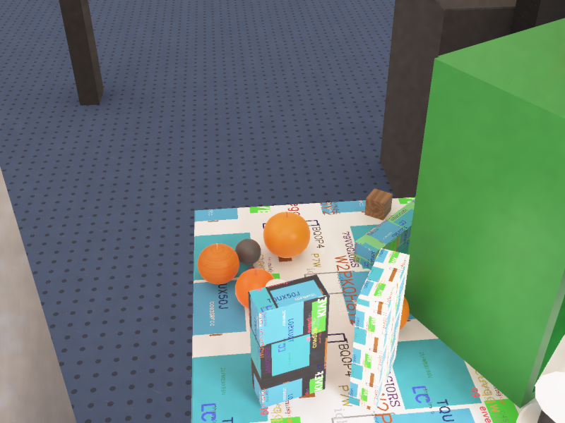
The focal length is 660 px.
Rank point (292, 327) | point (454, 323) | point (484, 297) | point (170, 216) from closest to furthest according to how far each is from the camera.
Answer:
point (292, 327), point (484, 297), point (454, 323), point (170, 216)

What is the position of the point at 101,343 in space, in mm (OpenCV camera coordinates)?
(-563, 411, 2053)

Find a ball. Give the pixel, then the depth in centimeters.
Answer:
[248, 251], 105.9 centimeters

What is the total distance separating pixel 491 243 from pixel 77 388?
147.6cm

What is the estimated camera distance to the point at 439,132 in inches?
31.87

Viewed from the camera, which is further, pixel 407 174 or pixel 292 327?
pixel 407 174

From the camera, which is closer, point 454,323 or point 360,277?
point 454,323

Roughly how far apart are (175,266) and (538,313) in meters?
1.722

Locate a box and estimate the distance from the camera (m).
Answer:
(377, 328), 0.765 m

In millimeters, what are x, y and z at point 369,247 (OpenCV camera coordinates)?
(138, 57, 1058)

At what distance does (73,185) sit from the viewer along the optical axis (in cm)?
277.8

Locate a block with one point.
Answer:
(378, 204)

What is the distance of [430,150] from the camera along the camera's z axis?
2.737 feet

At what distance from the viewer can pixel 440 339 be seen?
950mm

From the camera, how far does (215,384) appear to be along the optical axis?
2.906 ft

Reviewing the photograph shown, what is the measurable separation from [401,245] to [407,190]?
1432 mm

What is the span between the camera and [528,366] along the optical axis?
31.98 inches

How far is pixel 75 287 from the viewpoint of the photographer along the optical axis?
7.420 feet

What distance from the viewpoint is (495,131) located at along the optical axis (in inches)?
28.86

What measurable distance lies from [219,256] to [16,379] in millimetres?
451
